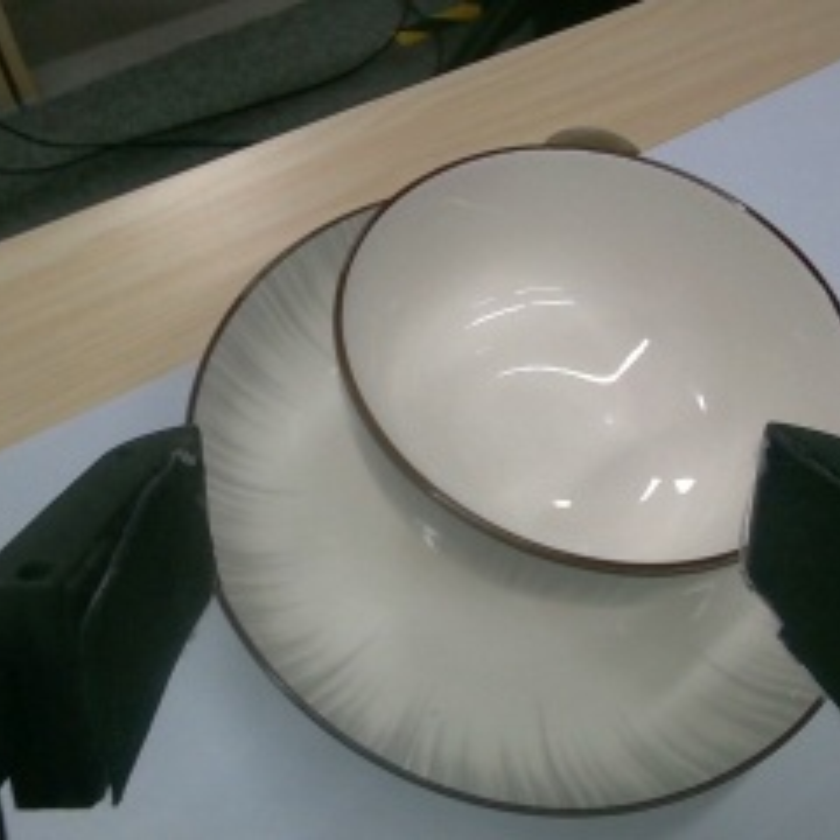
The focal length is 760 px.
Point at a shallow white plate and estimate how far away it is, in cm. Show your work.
Location: (551, 687)
Endpoints: (215, 345), (681, 794)
Span in the image = √((681 − 215)² + (794 − 345)²) = 647 px
True span ≈ 15.6 cm
Distance = focal length × true span / span in the image = 760 × 15.6 / 647 = 18.3 cm
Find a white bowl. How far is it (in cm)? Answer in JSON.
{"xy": [544, 264], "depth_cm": 20.6}
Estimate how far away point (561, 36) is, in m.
0.374
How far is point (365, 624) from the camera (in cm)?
19.3
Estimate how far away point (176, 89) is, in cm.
132.2
